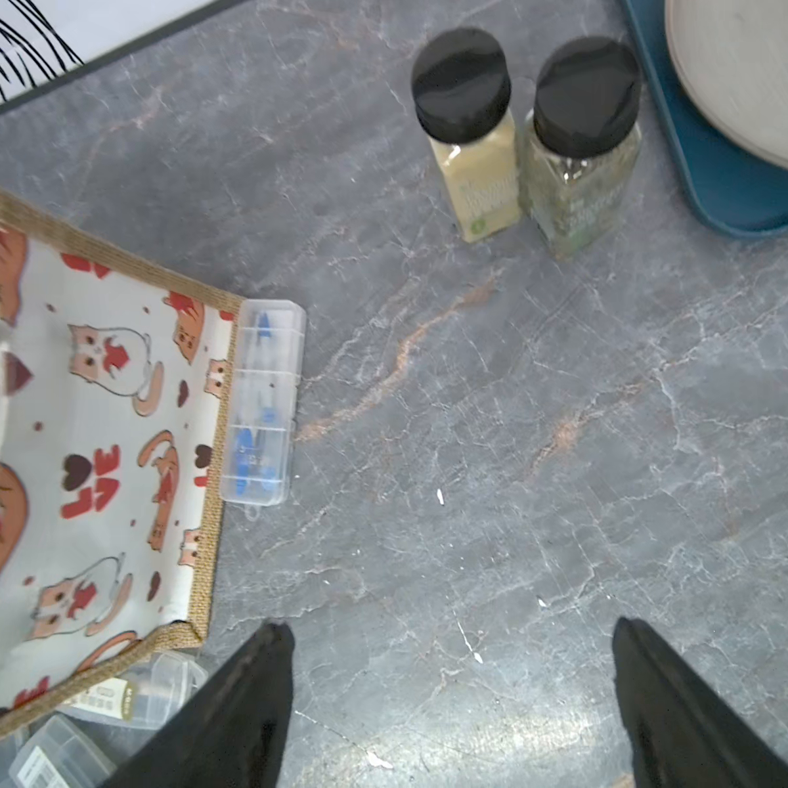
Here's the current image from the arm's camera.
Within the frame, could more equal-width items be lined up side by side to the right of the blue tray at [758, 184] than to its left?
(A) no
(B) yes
A
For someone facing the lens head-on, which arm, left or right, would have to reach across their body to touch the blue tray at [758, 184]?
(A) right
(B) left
A
